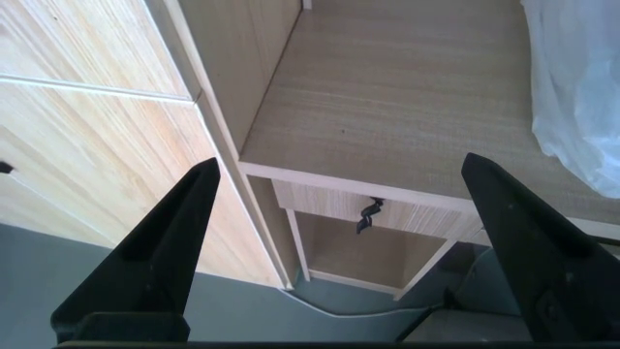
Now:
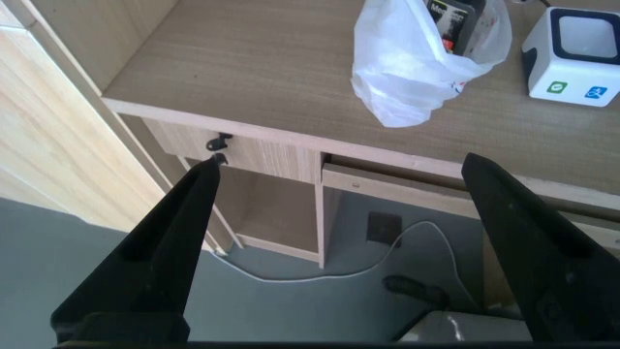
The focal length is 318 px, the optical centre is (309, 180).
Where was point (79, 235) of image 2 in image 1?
hidden
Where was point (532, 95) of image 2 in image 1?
out of view
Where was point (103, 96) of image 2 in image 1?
[240, 160]
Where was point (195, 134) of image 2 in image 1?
[334, 195]
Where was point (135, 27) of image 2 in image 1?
[262, 74]
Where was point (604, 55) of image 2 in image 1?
out of view
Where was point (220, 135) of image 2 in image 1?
[374, 200]
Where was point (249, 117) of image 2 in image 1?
[428, 186]
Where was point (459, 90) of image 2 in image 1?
out of view
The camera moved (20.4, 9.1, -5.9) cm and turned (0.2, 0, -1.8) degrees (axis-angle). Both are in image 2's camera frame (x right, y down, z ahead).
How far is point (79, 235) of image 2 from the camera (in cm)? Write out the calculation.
Match in image 1: hidden, so can't triangulate
Depth ≈ 107.9 cm
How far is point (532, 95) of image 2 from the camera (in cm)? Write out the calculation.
Match in image 1: out of view, so can't triangulate
Depth ≈ 40.9 cm
